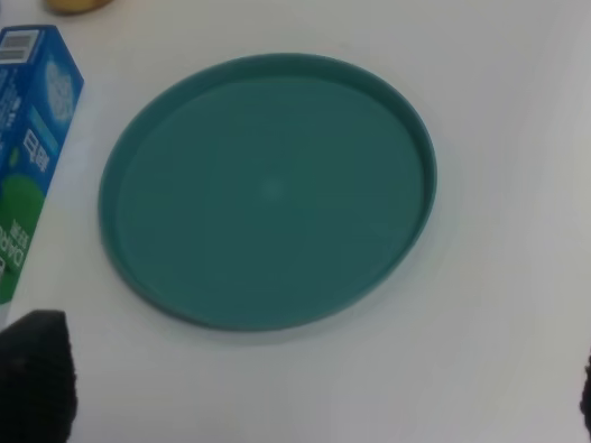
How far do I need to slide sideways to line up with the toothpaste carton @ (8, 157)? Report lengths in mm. Left by 199 millimeters.
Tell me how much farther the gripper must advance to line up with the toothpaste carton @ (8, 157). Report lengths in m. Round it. Roughly 0.31 meters.
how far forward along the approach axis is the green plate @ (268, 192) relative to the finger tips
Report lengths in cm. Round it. Roughly 33 centimeters.
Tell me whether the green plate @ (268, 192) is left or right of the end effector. Left.
